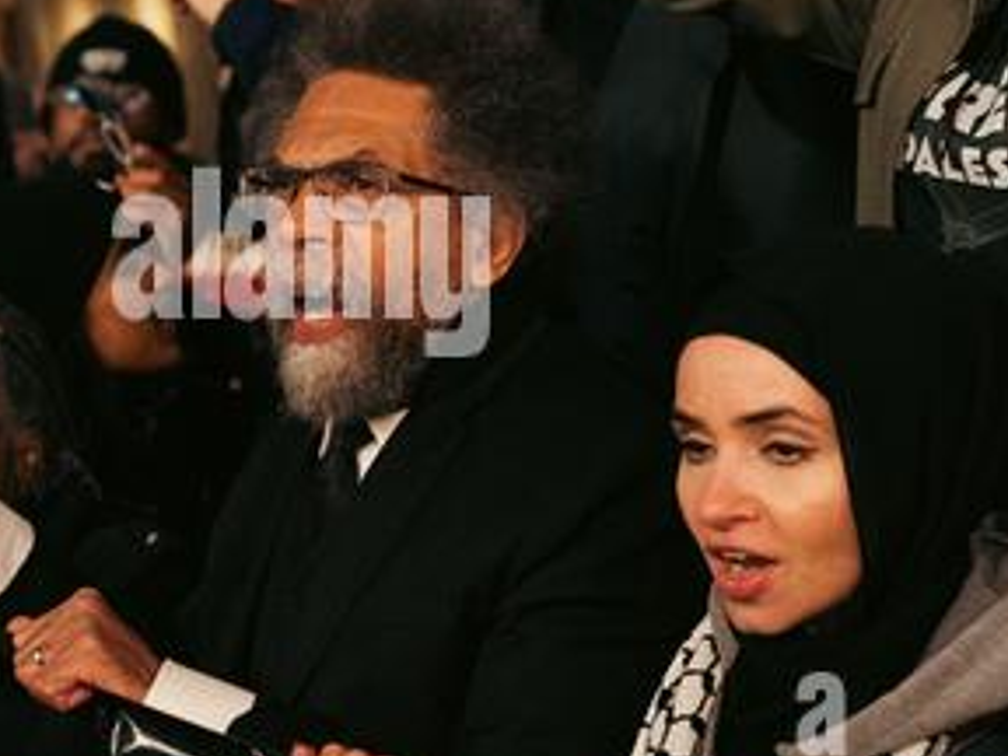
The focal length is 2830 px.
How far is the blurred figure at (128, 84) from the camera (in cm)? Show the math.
Endpoints: (107, 12), (107, 176)
Real size ≈ 31.3 cm
Size in pixels = 176 - 12 = 164 px
Distance = focal length · real size / size in pixels = 2830 · 31.3 / 164 = 540.1 cm
